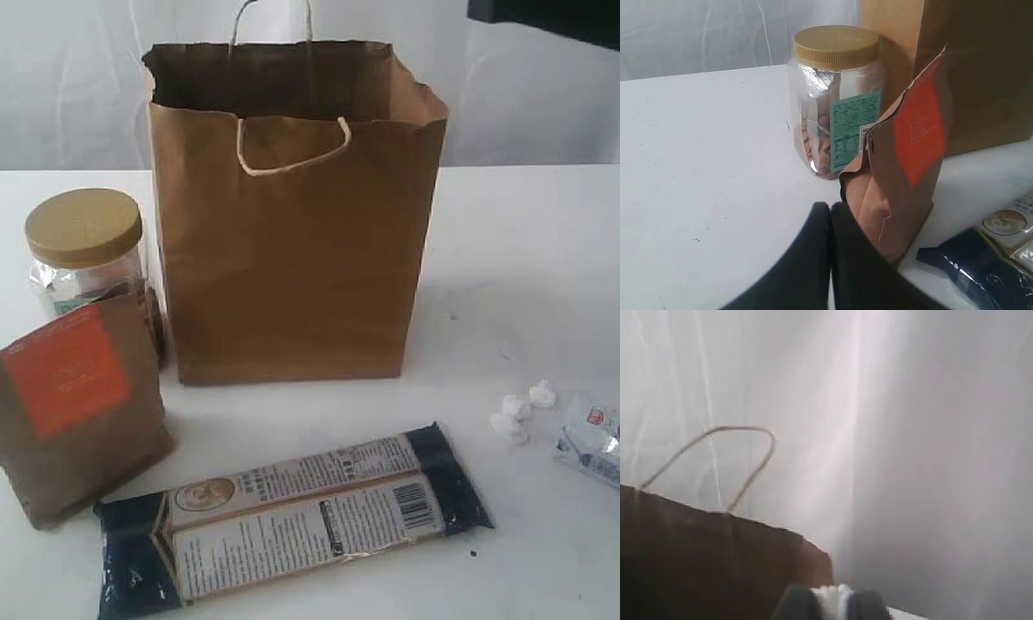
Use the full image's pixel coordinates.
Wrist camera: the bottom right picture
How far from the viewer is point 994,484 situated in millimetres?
589

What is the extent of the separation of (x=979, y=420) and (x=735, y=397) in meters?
0.29

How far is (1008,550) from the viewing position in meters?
0.62

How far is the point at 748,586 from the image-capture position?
34.4 centimetres

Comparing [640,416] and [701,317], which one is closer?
[701,317]

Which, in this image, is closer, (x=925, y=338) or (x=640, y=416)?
(x=925, y=338)

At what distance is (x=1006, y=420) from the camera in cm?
55.4

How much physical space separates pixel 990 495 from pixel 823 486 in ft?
0.66

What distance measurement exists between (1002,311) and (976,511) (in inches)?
8.51

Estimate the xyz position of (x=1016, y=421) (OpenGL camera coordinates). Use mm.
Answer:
(189, 43, -551)

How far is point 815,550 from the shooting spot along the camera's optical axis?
0.30 metres

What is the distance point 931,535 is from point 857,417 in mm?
165

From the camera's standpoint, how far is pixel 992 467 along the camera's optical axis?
22.93 inches

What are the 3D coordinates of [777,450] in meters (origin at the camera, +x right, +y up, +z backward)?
(-0.061, 0.017, -0.691)

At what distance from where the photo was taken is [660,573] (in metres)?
0.37

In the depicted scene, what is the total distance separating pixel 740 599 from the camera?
13.90 inches

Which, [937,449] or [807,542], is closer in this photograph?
[807,542]

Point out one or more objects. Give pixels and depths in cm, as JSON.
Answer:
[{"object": "open bag", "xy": [678, 562], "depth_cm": 36.1}]
